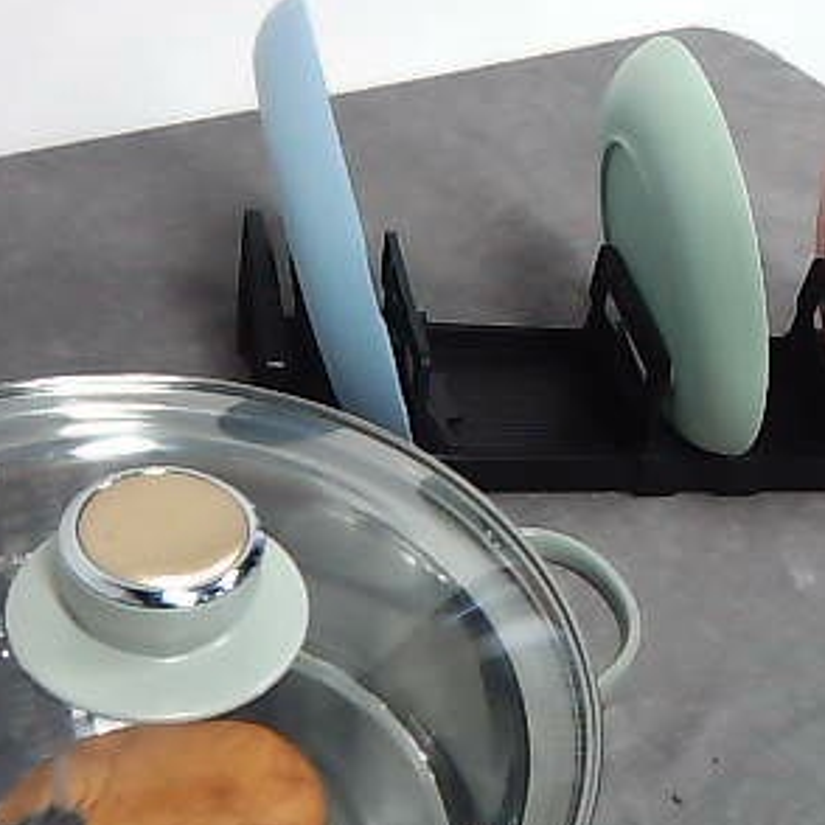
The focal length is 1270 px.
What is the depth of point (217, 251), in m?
0.728
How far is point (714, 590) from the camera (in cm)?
61.7
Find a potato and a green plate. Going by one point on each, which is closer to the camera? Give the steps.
Potato: at (203, 812), depth ≈ 36.0 cm
Green plate: at (677, 220), depth ≈ 55.1 cm
Comparison: 36.0 < 55.1
Closer: potato
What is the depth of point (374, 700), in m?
0.458
